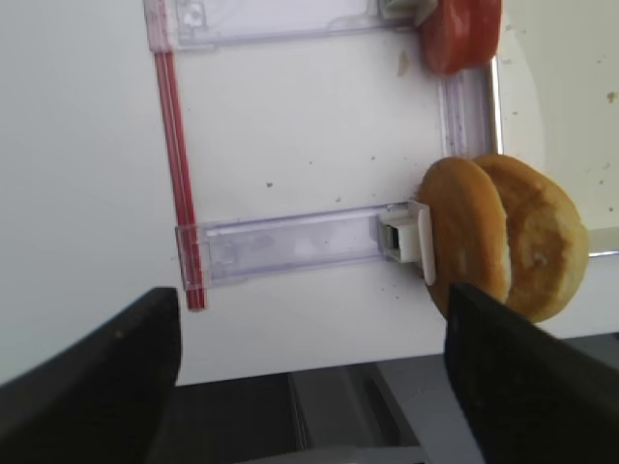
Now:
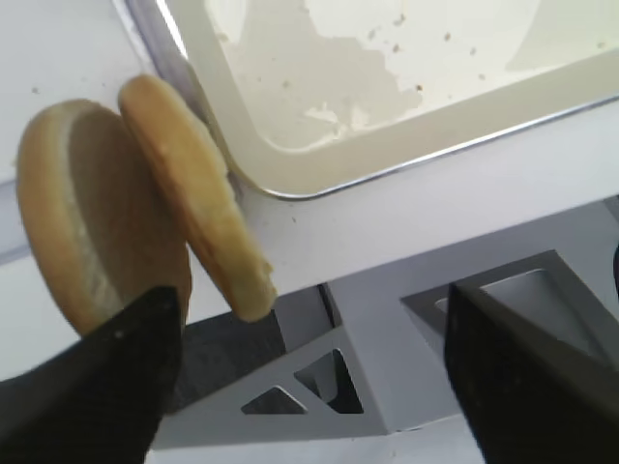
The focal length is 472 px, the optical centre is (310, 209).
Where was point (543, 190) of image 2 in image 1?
out of view
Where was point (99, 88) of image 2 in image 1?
[412, 166]
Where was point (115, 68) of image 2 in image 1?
[427, 155]
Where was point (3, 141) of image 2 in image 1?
[338, 184]
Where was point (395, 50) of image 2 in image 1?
[601, 181]
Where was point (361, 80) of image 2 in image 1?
[577, 195]
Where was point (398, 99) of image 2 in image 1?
[597, 212]
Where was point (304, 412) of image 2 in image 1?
out of view
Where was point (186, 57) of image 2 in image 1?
[500, 152]
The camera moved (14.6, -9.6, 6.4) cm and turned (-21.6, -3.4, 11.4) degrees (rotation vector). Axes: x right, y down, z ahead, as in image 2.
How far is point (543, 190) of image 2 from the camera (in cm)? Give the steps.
Match in image 1: out of view, so can't triangulate
Depth by eye ≈ 22.4 cm
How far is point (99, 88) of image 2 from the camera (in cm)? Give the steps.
Match in image 1: (412, 166)
Lens distortion: small
Without the rotation = (412, 166) rotated by (21.6, 3.4, -11.4) degrees = (425, -57)
Disparity in x = 425 - 99 = 326 px
Pixels from centre = 425 - 310 = 115 px
Depth = (focal length * move right - pixels from centre * move ahead) / disparity = (472 * 14.6 - 115 * 6.4) / 326 = (6891.2 - 736) / 326 = 6155.2 / 326 = 18.9 cm
